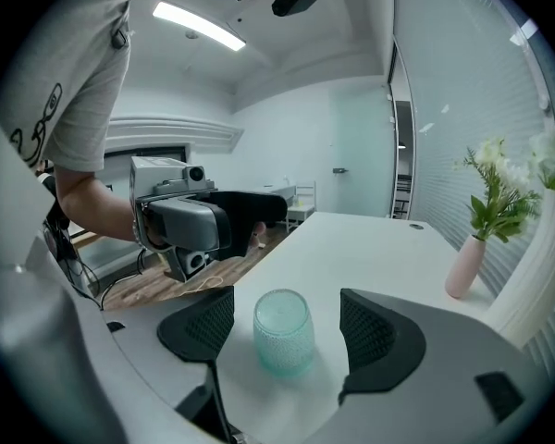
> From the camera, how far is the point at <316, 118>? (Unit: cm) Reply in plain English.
Seen from the camera, the point at <316, 118> lies at a depth of 178.0 cm.
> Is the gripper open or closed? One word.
Open
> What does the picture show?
A gripper's two black-padded fingers are on either side of a teal cup on a white table, with a person holding another device and flowers in a pink vase nearby.
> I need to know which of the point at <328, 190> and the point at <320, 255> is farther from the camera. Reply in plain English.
Seen from the camera, of the point at <328, 190> and the point at <320, 255> the further one is the point at <328, 190>.
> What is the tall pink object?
It is a vase holding flowers.
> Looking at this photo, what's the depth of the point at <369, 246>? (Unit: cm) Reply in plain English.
The point at <369, 246> appears at a camera distance of 37.1 cm.
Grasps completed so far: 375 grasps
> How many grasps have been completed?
375 grasps have been completed.
